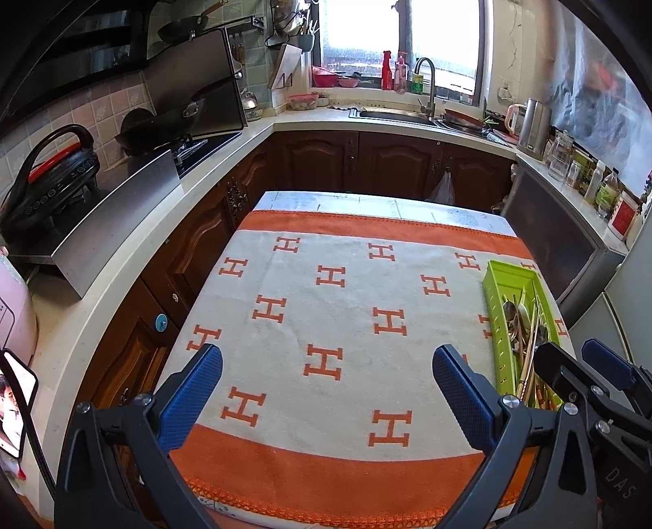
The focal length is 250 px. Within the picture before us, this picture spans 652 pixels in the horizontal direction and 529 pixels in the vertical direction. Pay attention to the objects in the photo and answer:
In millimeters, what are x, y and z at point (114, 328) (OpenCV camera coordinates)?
(-343, 85, 295)

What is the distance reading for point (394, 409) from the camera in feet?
0.846

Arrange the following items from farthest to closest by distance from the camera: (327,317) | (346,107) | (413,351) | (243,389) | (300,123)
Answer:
1. (346,107)
2. (300,123)
3. (327,317)
4. (413,351)
5. (243,389)

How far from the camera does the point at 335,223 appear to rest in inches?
20.20

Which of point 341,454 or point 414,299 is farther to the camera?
point 414,299

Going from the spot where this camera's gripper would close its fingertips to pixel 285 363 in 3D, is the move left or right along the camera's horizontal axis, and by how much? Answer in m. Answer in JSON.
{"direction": "left", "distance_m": 0.050}

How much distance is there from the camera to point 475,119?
869mm

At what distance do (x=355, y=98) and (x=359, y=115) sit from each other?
375 mm

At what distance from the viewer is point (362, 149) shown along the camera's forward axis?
930 mm

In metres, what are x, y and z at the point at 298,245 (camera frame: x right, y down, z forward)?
(-0.049, -0.058, 0.466)

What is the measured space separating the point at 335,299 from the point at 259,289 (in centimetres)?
12.2

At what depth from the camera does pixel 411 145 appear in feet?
2.900

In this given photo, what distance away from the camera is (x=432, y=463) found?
0.673ft

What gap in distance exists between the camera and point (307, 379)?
289 millimetres

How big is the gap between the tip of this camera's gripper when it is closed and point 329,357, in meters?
0.193

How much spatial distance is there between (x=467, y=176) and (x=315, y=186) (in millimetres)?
697

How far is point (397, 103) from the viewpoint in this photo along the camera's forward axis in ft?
3.833

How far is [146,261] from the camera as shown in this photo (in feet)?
1.152

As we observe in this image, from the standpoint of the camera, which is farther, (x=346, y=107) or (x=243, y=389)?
(x=346, y=107)

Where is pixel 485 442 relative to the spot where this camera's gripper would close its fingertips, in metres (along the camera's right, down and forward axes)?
(0.053, 0.020, -0.075)

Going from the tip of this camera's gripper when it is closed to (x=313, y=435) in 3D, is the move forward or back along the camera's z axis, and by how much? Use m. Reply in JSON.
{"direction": "forward", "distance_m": 0.109}

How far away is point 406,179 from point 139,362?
1.117 m

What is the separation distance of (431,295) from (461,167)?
2.777ft

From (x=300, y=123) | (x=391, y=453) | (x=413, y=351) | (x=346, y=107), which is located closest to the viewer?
(x=391, y=453)

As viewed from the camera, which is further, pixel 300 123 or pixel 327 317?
pixel 300 123

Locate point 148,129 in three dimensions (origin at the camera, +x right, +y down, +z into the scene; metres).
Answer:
(-0.495, -0.414, 0.483)

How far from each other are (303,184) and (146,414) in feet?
3.663
